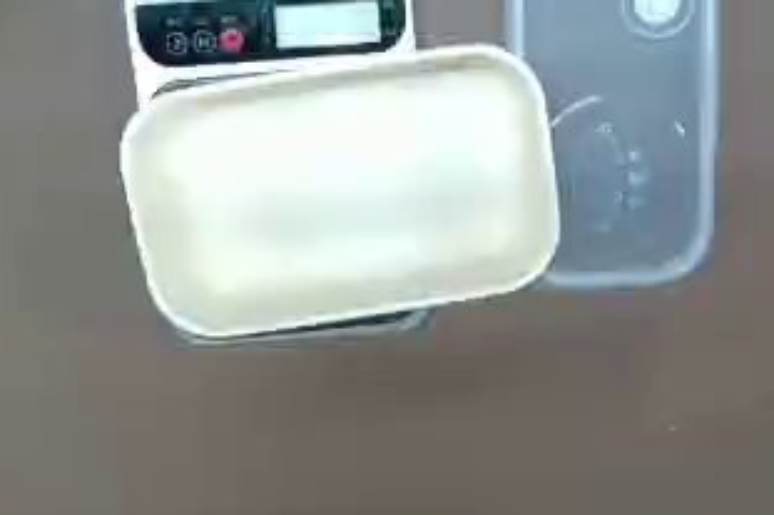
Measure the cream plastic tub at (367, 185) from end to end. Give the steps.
Actual span ≈ 20.0 cm
Edges: (136, 225), (550, 152)
Apparent span = √((550 - 136)² + (225 - 152)²) = 420 px
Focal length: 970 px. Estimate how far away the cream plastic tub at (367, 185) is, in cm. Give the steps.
Distance = focal length · actual span / apparent span = 970 · 20.0 / 420 = 46.2 cm
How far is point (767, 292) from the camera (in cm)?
56.9
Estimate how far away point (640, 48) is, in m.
0.529
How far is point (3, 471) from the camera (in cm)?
57.8
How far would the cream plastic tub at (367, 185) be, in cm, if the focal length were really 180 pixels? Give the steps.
Distance = focal length · actual span / apparent span = 180 · 20.0 / 420 = 8.6 cm
